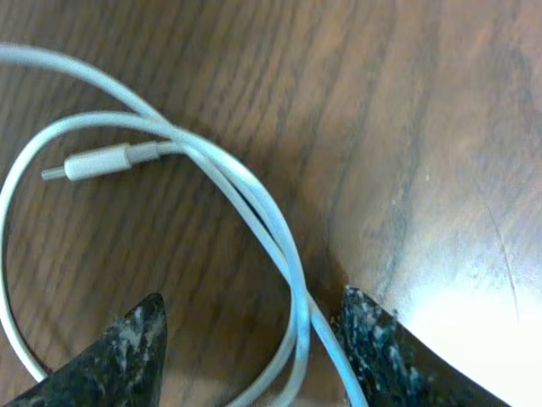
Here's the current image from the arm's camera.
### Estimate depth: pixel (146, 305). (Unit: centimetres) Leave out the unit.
9.0

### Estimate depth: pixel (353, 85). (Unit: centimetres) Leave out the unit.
9.6

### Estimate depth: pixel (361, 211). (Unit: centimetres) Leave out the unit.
9.7

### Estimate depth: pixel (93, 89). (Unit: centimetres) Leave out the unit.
10.6

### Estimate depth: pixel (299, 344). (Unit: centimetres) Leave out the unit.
9.7

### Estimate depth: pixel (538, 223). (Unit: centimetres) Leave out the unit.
9.2

